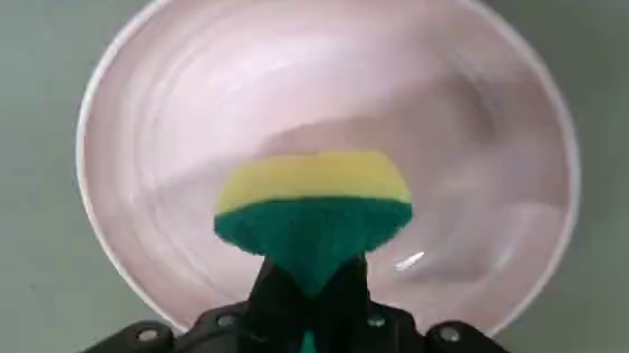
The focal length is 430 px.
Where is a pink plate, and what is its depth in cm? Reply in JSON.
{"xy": [163, 65], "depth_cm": 17.0}
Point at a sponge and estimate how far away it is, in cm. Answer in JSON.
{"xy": [312, 209], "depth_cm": 13.4}
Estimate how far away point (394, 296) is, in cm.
20.9
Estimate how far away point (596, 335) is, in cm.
22.4
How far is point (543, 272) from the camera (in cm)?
17.7
